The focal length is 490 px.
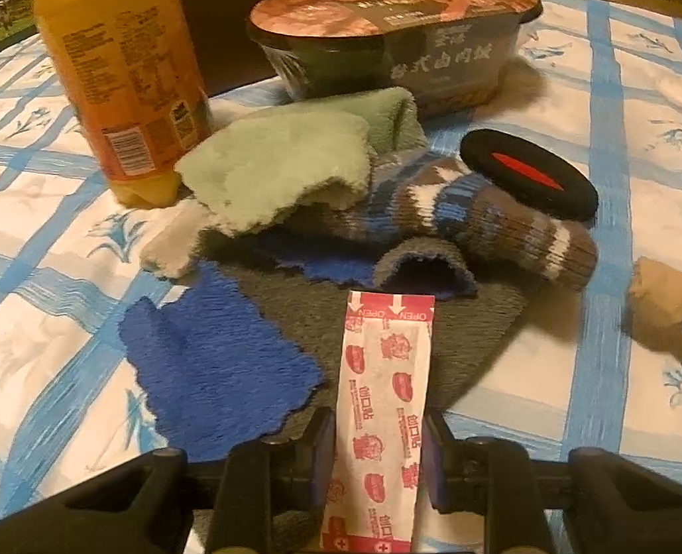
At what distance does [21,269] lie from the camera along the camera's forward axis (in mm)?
285

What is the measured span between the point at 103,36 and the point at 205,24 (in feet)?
0.46

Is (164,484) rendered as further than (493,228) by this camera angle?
No

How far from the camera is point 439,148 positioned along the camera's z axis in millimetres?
316

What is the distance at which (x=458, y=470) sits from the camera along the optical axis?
97 mm

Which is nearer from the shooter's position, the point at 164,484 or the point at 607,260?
the point at 164,484

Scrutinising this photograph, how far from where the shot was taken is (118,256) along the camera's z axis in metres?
0.28

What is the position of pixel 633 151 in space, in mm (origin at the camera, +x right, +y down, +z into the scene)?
(209, -94, 305)

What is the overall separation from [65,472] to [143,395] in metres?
0.06

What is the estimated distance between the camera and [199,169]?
280mm

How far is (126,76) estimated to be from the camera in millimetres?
243

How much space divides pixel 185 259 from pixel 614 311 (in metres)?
0.22

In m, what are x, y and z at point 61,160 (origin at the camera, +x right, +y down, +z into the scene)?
(-0.237, -0.100, 0.364)

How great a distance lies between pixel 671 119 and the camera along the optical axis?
12.99 inches

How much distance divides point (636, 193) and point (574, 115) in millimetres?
94

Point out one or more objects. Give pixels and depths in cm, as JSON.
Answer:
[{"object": "blue cloth", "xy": [207, 362], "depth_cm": 21.0}, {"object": "grey cloth", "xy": [460, 335], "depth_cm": 20.2}, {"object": "blue-checked tablecloth", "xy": [658, 110], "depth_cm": 34.0}, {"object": "orange juice bottle", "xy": [109, 32], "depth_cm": 22.0}, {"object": "green towel", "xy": [287, 163], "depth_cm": 21.6}, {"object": "sealed black meal bowl", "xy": [393, 32], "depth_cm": 25.8}]

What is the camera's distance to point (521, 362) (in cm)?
21.3

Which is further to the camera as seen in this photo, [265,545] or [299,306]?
[299,306]
